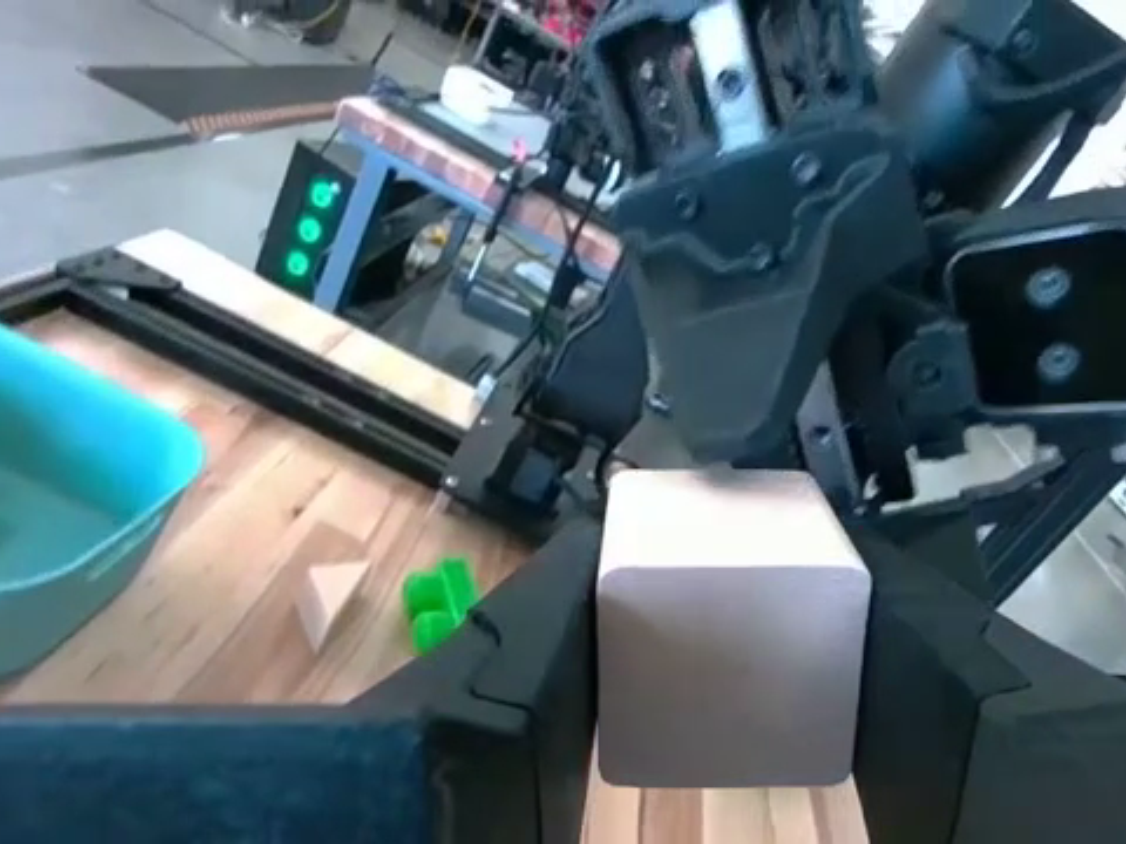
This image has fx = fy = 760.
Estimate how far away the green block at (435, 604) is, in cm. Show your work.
Real size ~ 4.5 cm
Edge pixels: (406, 614), (475, 593)
Size in the image = sqrt((475 - 406)**2 + (614 - 593)**2) = 72 px
Distance = focal length * real size / size in the image = 760 * 4.5 / 72 = 47.5 cm
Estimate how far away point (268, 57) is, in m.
4.430
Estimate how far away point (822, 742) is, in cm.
8.8
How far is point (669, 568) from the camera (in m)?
0.084
